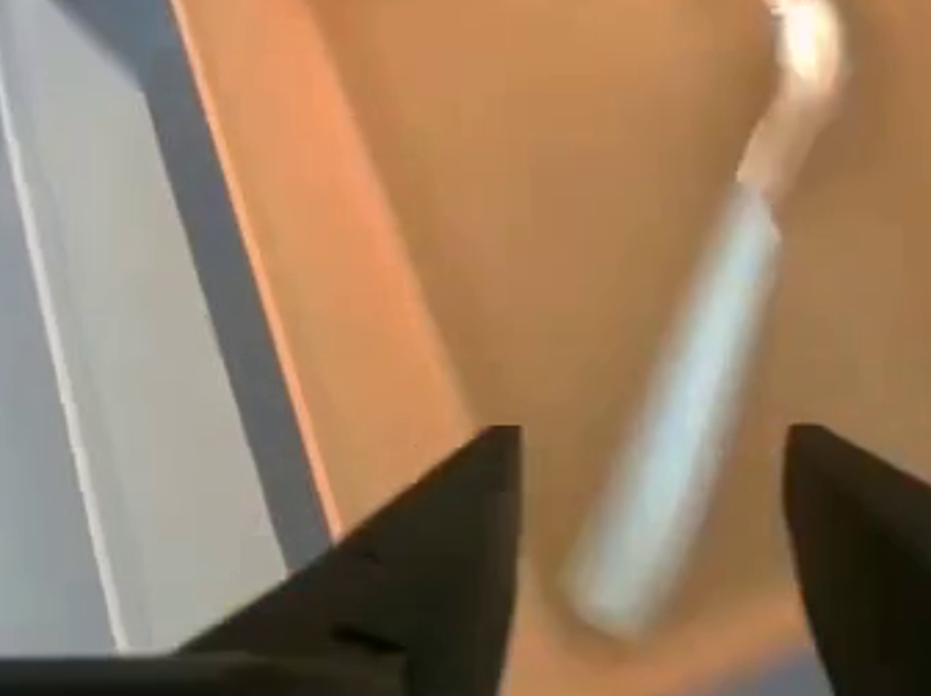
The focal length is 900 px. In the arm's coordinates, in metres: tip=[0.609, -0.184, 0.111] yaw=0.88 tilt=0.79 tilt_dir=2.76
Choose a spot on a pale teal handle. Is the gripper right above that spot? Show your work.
Pale teal handle: at (628, 559)
Where the gripper would land: (771, 570)
Error right in the picture ≈ -0.030 m
Error up in the picture ≈ 0.004 m
Picture right, in the arm's axes = (cos(yaw), sin(yaw)) = (cos(0.88), sin(0.88)) = (0.637, 0.771)
Picture up, in the arm's axes = (-sin(yaw), cos(yaw)) = (-0.771, 0.637)
Move = error right × picture right + error up × picture up = -0.030 × (0.637, 0.771) + 0.004 × (-0.771, 0.637) = (-0.022, -0.021) m
Target = tip + move = (0.609, -0.184) + (-0.022, -0.021) = (0.587, -0.205) m
Distance to move = √((-0.022)² + (-0.021)²) = 0.030 m
Lined up (within 0.02 m)? 0.030 ≥ 0.02, so no
